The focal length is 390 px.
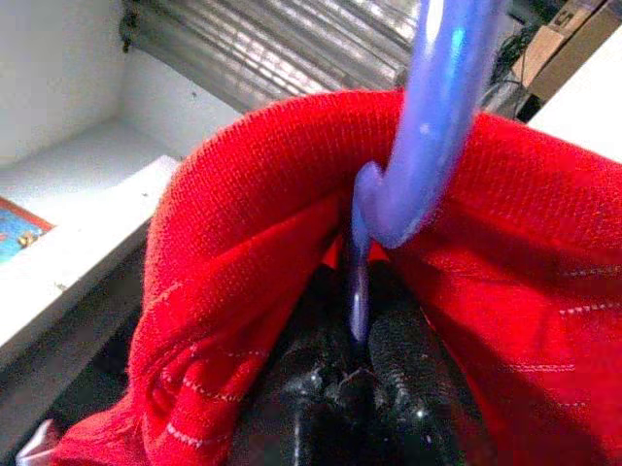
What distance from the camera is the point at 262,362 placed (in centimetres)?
6.7

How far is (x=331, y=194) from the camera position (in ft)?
0.227

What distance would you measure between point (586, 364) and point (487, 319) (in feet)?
0.067

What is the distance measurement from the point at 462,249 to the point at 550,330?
0.027 metres

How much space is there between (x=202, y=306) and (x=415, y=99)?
1.70 inches

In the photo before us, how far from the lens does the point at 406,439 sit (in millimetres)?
54

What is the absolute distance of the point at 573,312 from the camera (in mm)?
79

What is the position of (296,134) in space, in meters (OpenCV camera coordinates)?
(-0.002, -0.015, 0.061)

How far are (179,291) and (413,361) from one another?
0.038m

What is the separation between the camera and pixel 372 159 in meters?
0.064

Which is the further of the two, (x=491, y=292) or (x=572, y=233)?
(x=491, y=292)

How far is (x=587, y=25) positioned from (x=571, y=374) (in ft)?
3.678

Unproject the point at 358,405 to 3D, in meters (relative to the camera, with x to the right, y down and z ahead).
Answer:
(0.007, 0.026, 0.058)

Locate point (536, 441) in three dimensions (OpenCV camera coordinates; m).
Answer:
(0.053, 0.049, 0.092)

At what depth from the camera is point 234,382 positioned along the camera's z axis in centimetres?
6.6

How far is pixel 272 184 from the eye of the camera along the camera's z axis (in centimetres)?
6.3

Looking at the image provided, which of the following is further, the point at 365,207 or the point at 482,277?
the point at 482,277

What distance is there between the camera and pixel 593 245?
0.066 meters

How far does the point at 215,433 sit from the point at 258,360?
0.048ft

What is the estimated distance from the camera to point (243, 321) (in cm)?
6.5
